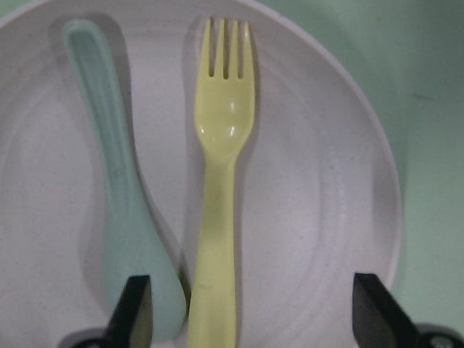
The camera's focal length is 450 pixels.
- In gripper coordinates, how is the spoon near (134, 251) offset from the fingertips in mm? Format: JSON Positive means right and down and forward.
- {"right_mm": -49, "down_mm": -1, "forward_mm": 40}
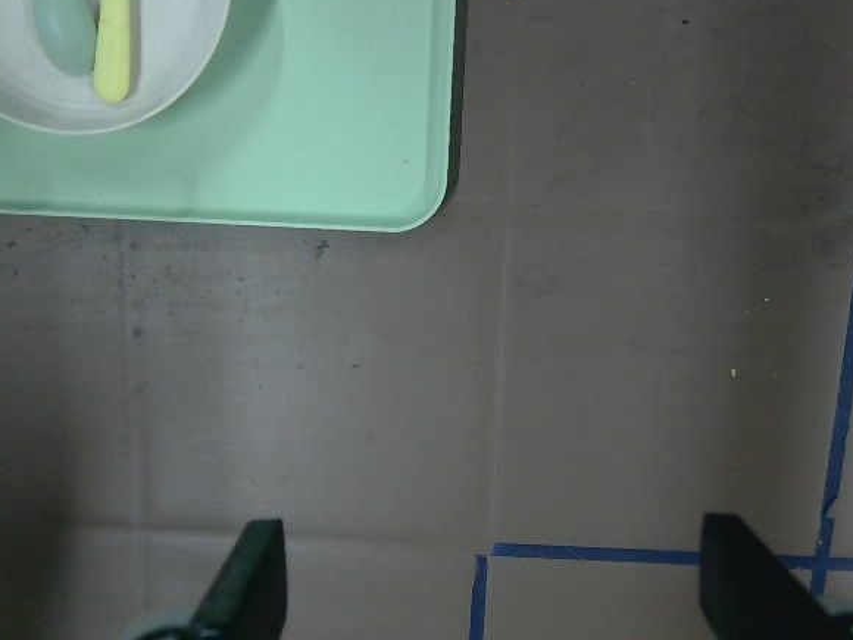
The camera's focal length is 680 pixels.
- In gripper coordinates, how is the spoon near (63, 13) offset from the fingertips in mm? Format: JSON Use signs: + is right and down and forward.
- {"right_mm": -245, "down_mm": -199, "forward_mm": 279}
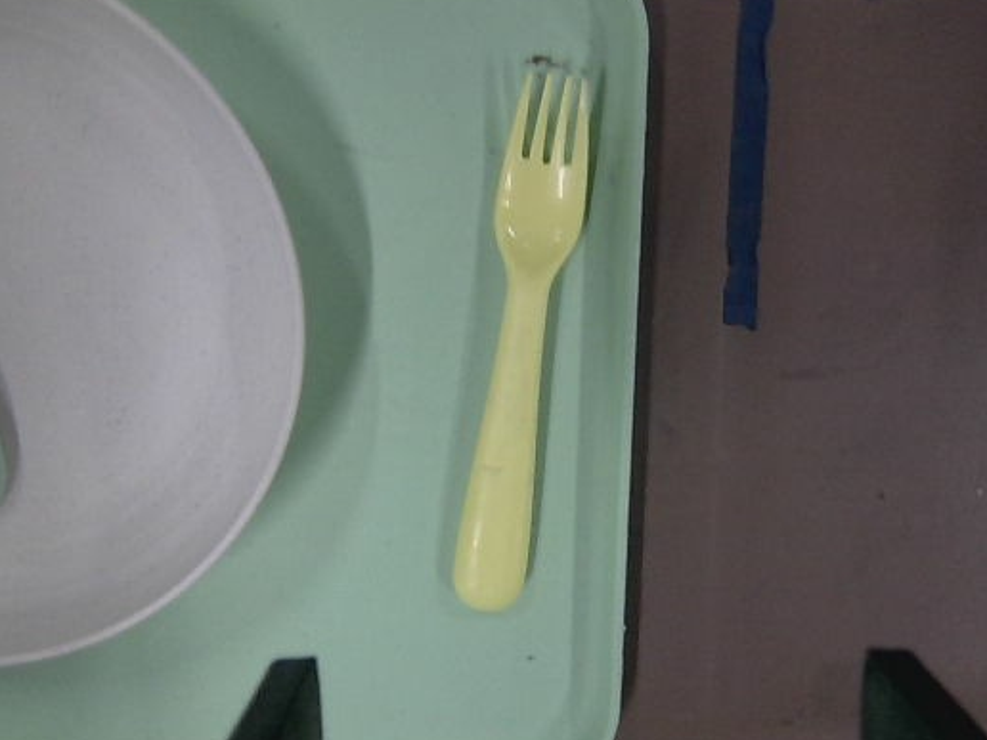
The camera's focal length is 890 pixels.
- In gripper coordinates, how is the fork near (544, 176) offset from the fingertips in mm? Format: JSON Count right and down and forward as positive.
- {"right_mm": -6, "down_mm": -99, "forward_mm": 101}
